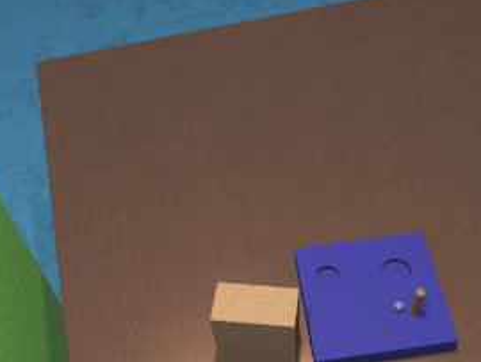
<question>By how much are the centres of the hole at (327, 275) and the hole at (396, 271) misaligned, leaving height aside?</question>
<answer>8 centimeters</answer>
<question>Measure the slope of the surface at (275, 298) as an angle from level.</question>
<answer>0°</answer>
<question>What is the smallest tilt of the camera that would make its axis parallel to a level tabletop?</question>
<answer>49°</answer>
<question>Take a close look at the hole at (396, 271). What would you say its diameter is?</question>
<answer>4 centimeters</answer>
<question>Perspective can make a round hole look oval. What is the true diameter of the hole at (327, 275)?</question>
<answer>3 centimeters</answer>
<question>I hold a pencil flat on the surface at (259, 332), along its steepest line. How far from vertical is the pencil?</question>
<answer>1°</answer>
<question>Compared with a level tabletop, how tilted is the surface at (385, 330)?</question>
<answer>0°</answer>
